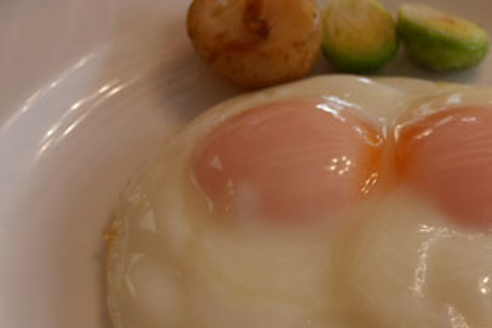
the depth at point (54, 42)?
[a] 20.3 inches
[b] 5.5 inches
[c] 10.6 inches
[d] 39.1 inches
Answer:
c
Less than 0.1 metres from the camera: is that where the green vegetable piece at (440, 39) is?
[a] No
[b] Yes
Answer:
a
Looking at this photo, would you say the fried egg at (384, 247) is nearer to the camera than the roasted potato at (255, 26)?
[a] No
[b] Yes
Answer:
b
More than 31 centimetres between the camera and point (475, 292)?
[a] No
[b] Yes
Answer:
a
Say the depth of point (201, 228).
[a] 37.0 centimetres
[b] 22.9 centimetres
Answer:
b
